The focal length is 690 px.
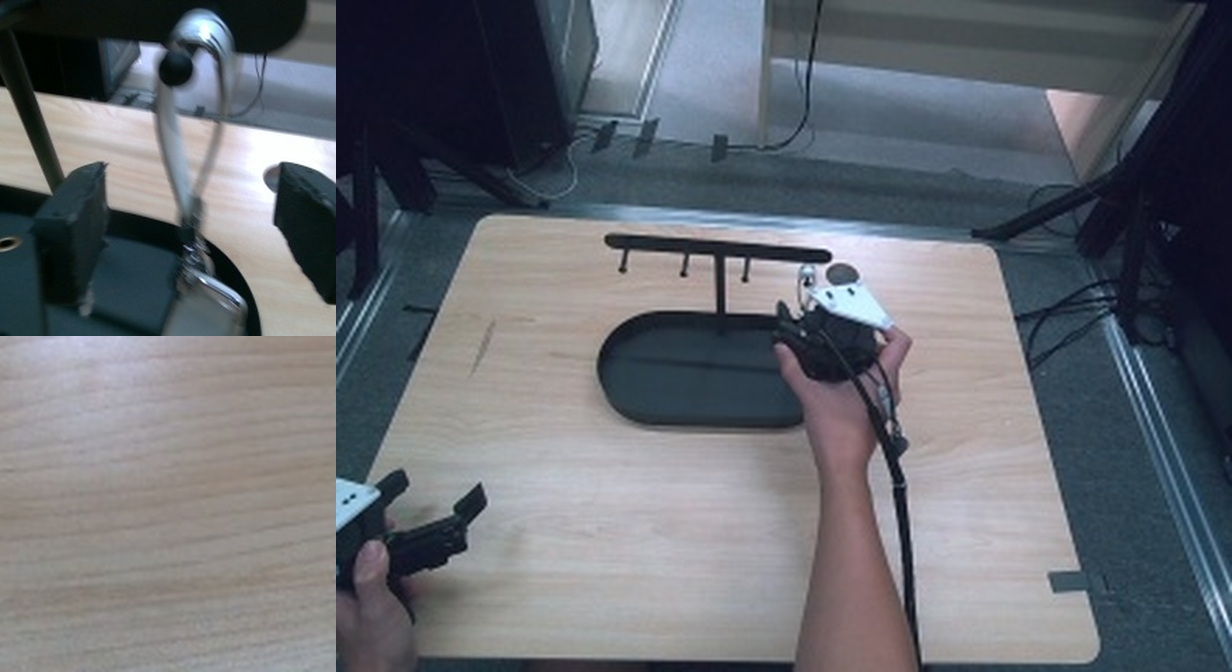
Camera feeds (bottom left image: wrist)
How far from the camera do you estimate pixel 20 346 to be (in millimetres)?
204

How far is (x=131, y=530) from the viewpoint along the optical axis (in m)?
0.17

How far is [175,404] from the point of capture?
0.21 metres

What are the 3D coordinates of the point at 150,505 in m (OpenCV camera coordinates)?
(-0.005, 0.000, 0.179)

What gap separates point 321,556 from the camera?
0.18 m

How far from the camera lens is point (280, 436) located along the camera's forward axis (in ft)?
0.68

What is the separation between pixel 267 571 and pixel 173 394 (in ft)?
0.21

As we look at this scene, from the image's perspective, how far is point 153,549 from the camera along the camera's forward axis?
170 mm

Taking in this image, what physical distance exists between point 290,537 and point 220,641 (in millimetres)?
38

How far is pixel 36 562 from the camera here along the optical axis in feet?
0.52

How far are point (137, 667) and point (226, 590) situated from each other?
0.03 metres

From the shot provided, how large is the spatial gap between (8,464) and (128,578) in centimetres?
4.4

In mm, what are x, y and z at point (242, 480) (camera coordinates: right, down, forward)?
(20, -7, 193)

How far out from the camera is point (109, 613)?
6.16 inches

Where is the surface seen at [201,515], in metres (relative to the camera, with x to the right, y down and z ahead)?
(0.008, 0.003, 0.181)

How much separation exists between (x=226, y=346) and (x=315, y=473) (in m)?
0.06

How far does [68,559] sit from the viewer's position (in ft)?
0.53
